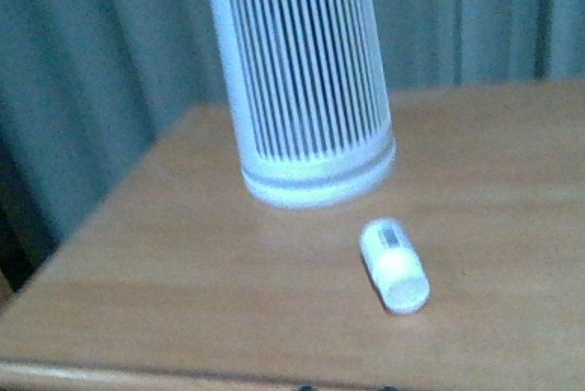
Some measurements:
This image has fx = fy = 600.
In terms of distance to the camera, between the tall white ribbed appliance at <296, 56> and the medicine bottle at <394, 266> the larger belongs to the tall white ribbed appliance.
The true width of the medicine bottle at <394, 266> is 3 cm.
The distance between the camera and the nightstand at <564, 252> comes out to 40 cm.
